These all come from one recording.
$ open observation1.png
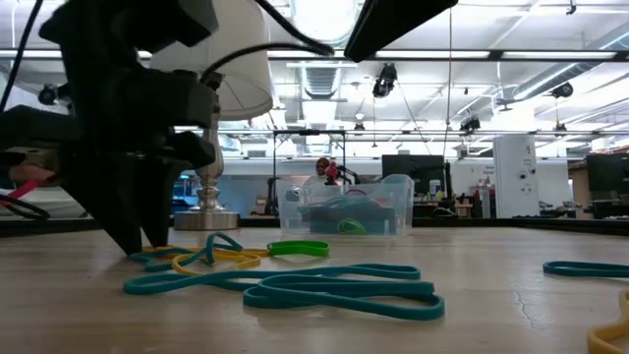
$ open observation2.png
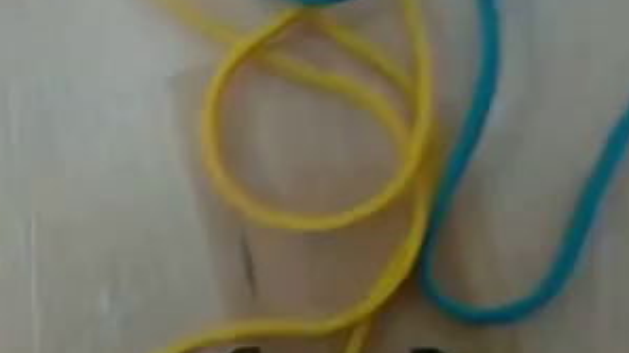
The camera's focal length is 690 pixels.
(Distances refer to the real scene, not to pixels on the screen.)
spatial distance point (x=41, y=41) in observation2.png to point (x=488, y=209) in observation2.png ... 0.08 m.
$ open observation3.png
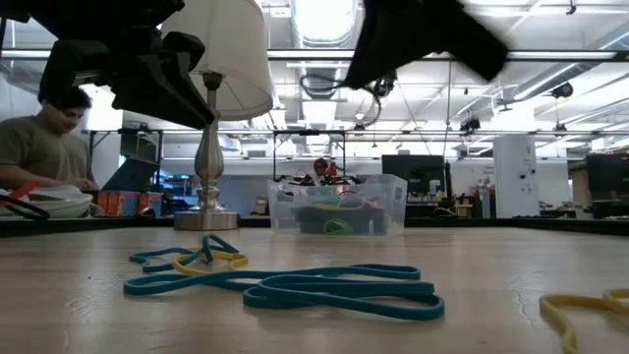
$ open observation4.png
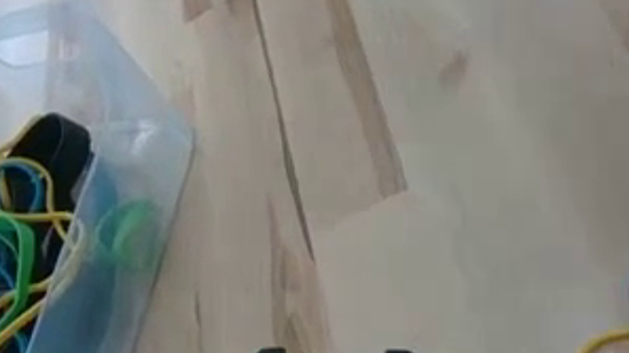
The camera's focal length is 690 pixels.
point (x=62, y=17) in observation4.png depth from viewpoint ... 0.44 m.
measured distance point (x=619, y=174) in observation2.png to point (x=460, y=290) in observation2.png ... 0.03 m.
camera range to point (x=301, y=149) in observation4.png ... 0.30 m.
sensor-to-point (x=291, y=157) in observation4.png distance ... 0.30 m.
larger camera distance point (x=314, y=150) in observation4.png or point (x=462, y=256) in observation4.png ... Point (x=314, y=150) in observation4.png.
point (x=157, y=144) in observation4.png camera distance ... 0.34 m.
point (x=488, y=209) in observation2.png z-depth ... 0.11 m.
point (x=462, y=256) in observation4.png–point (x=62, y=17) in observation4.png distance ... 0.32 m.
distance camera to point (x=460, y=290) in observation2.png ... 0.11 m.
